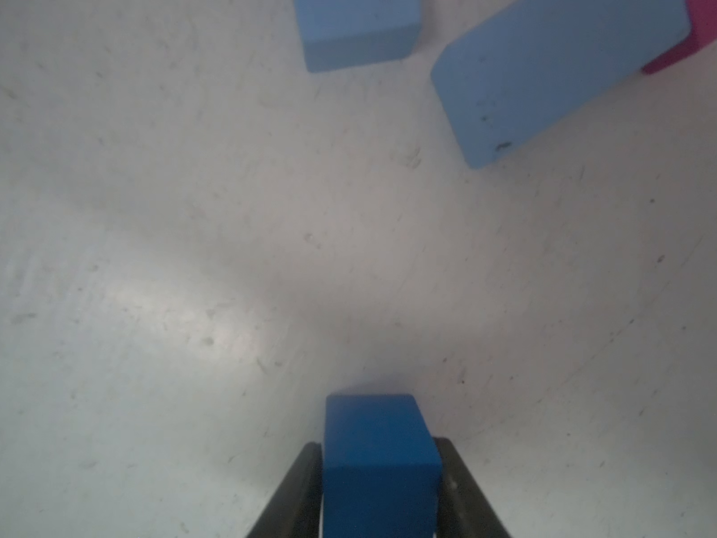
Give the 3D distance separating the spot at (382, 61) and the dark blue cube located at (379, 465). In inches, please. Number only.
3.8
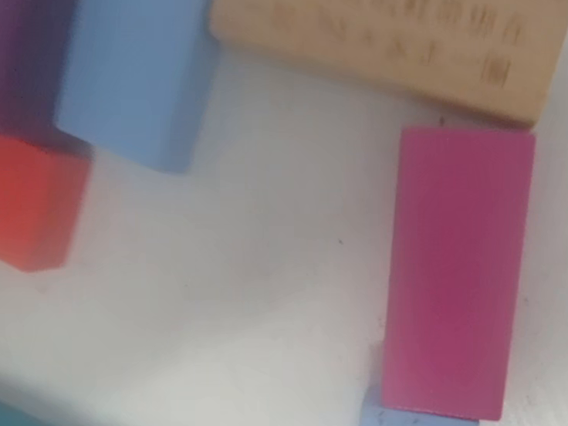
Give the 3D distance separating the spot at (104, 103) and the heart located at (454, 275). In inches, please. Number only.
3.2
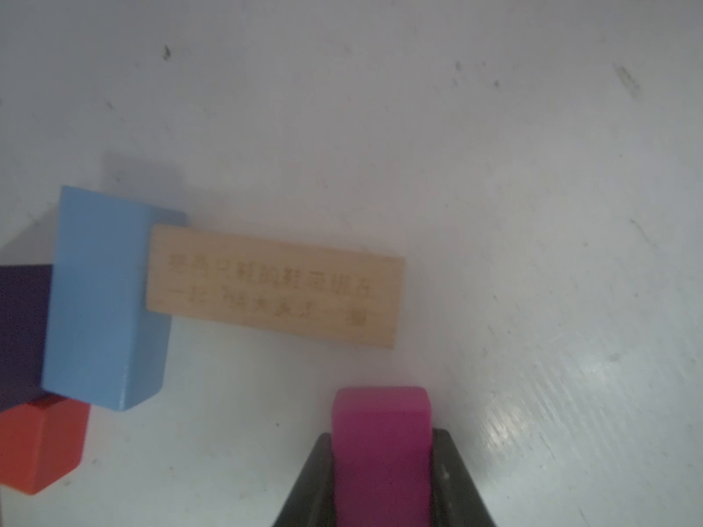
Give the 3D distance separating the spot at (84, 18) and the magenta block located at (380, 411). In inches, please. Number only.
5.7
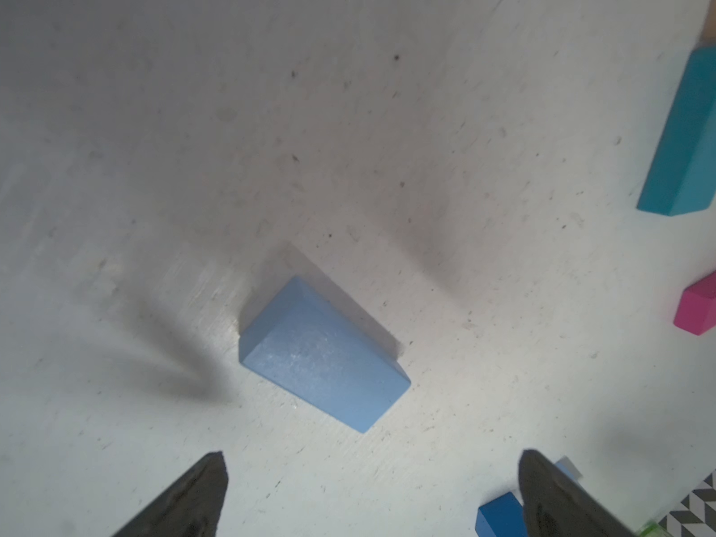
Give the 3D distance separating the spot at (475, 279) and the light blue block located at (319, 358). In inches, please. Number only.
3.0
